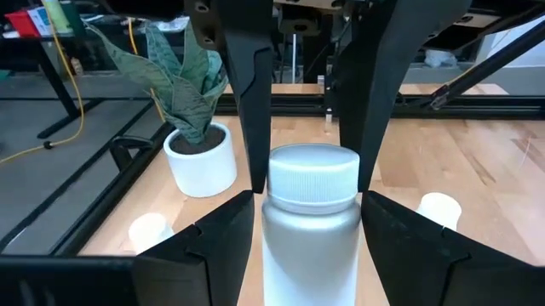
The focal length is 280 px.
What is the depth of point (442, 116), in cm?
52.7
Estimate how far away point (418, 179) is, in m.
0.399
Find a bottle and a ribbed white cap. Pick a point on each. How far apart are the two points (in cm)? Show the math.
Bottle: pixel (311, 206), depth ≈ 9.7 cm
Ribbed white cap: pixel (312, 168), depth ≈ 9.5 cm
Difference across the image ≈ 1.4 cm
Depth difference = 9.7 − 9.5 = 0.2 cm
Straight-line distance = √(difference across the image² + depth difference²) = √(1.4² + 0.2²) = 1.4 cm
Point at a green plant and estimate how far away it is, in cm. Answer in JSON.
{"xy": [188, 84], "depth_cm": 29.4}
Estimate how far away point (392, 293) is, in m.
0.081
